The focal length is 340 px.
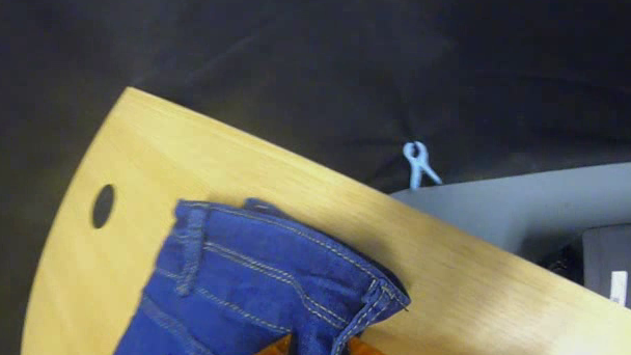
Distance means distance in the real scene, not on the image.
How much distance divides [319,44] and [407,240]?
351 millimetres

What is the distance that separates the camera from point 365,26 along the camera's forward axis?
0.41 meters

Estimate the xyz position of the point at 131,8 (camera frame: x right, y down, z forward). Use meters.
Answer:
(-0.216, -0.234, 0.304)

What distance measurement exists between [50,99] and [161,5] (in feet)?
0.61

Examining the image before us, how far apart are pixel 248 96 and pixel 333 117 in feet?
0.51

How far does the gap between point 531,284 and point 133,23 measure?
0.48 metres

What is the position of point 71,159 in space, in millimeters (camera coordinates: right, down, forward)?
(-334, -36, 368)

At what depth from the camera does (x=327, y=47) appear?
0.44 m

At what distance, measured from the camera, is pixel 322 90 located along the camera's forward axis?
0.51 meters

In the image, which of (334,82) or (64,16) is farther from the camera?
(334,82)

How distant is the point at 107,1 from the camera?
28.2 centimetres

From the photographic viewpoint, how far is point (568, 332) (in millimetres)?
130

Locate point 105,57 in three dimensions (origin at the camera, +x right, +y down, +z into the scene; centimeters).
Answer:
(-25.9, -17.6, 33.0)

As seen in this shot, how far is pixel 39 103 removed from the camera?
293 millimetres

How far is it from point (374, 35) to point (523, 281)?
0.40 m

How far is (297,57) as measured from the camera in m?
0.44

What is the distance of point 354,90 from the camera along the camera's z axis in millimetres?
516

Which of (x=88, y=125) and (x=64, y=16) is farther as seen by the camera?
(x=88, y=125)

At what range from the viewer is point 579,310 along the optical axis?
0.435 ft

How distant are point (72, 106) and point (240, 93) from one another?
0.24 m

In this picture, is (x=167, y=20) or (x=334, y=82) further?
(x=334, y=82)
